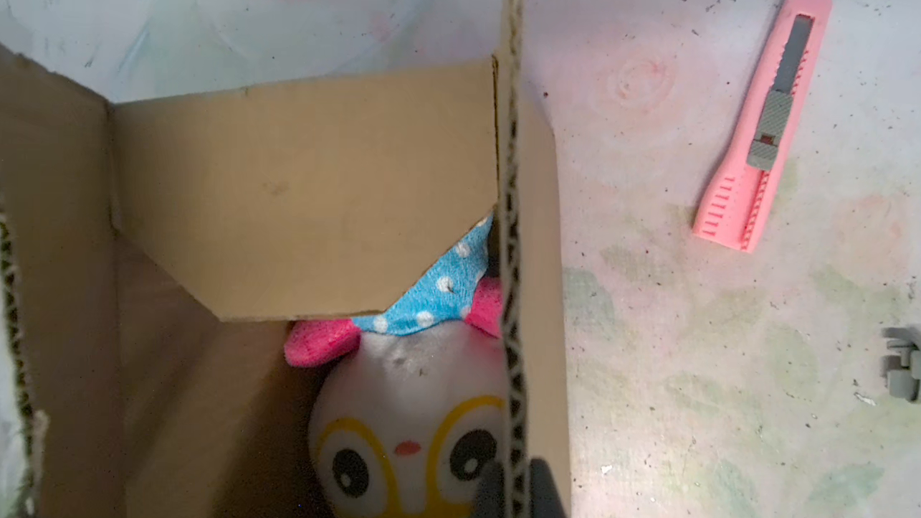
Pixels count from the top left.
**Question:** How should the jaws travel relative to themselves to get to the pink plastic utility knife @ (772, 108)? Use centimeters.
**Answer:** 14.8 centimetres to the right, 1.4 centimetres up and 19.9 centimetres forward in the gripper frame.

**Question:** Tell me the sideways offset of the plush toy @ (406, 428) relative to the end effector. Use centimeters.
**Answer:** 4.4 centimetres to the left to line up with the plush toy @ (406, 428).

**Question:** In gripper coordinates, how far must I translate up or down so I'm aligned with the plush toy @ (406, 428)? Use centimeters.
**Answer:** The up/down move of the end effector in its own frame that lines it up with the plush toy @ (406, 428) is 9.0 centimetres down.

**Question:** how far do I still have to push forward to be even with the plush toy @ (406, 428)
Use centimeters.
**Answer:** The plush toy @ (406, 428) is 9.0 centimetres ahead.

